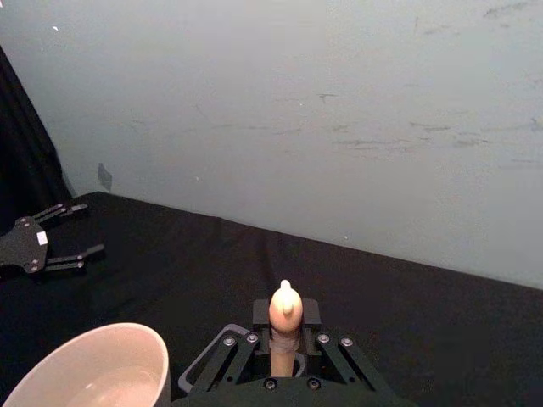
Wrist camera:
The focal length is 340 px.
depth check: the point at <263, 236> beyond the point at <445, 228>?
yes
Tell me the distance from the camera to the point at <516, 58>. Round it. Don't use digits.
twenty-nine centimetres
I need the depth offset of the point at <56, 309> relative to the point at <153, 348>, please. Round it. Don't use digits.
seventeen centimetres
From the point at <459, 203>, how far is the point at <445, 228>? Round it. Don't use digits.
four centimetres
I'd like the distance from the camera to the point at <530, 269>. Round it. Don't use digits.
thirty-seven centimetres
